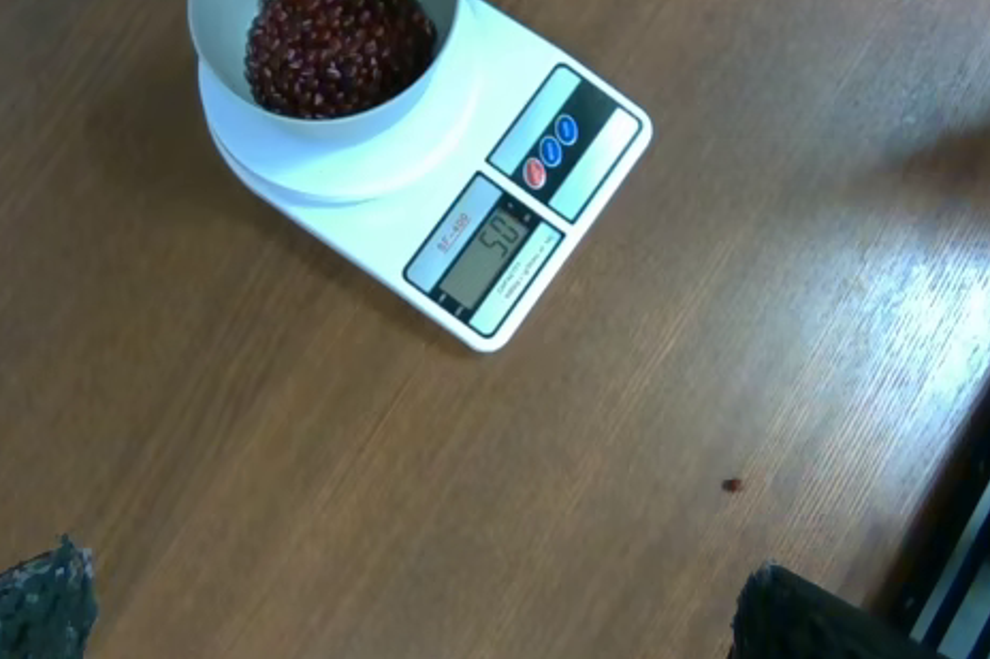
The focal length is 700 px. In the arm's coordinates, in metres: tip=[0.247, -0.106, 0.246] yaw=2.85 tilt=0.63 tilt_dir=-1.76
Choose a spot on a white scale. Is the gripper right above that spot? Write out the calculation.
White scale: pixel (455, 203)
Where the gripper would land: (458, 507)
Error right in the image ≈ -0.002 m
Error up in the image ≈ 0.151 m
Image right, in the arm's axes = (cos(yaw), sin(yaw)) = (cos(2.85), sin(2.85)) = (-0.958, 0.287)
Image up, in the arm's axes = (-sin(yaw), cos(yaw)) = (-0.287, -0.958)
Move = error right * image right + error up * image up = -0.002 * (-0.958, 0.287) + 0.151 * (-0.287, -0.958) = (-0.041, -0.145) m
Goal = tip + move = (0.247, -0.106) + (-0.041, -0.145) = (0.206, -0.251) m
Distance to move = sqrt((-0.041)^2 + (-0.145)^2) = 0.151 m
Lined up (within 0.02 m)? 0.151 >= 0.02, so no
